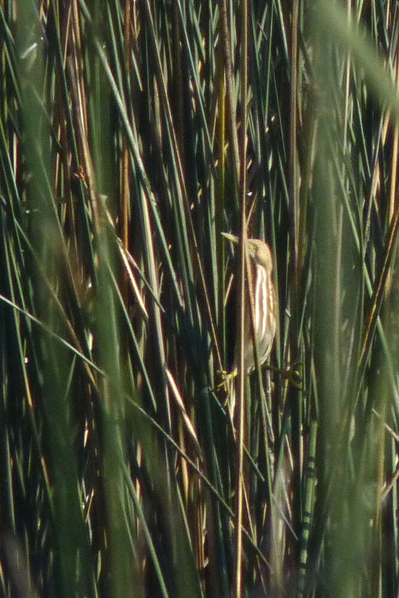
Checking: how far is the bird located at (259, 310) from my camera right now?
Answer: Approx. 1.38 metres
